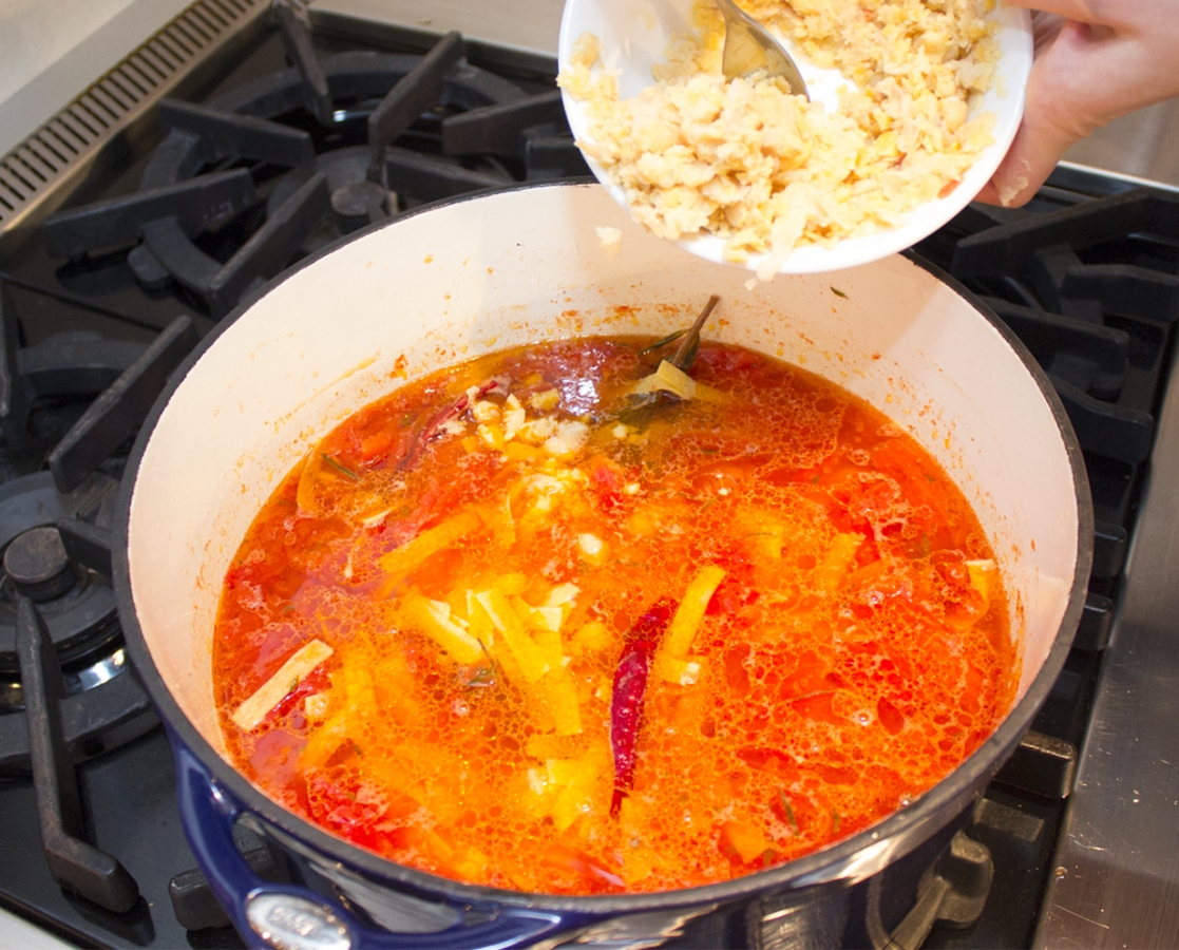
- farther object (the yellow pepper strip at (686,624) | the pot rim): yellow pepper strip
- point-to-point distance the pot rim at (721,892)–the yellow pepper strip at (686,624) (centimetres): 15.3
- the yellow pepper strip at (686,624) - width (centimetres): 1.0
